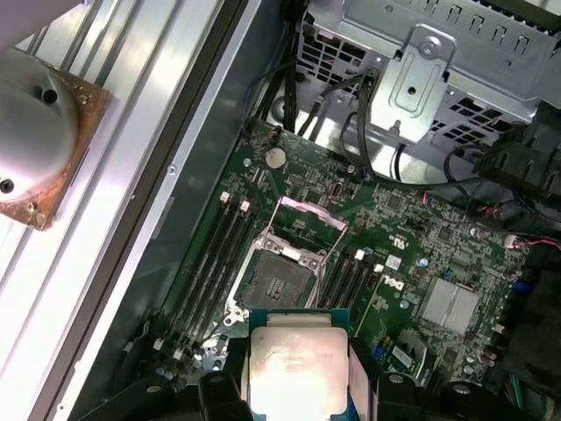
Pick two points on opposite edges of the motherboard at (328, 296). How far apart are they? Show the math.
Real span ≈ 30.8 cm
Edge pixels: (194, 239), (489, 366)
Span in the image = √((489 - 194)² + (366 - 239)²) = 321 px
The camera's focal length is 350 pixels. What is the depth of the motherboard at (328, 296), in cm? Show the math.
Distance = focal length · real span / span in the image = 350 · 30.8 / 321 = 33.6 cm
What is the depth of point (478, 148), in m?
0.335
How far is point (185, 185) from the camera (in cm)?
22.5
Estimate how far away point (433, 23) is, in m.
0.261
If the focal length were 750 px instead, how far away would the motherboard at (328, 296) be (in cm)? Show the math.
Distance = focal length · real span / span in the image = 750 · 30.8 / 321 = 72.0 cm
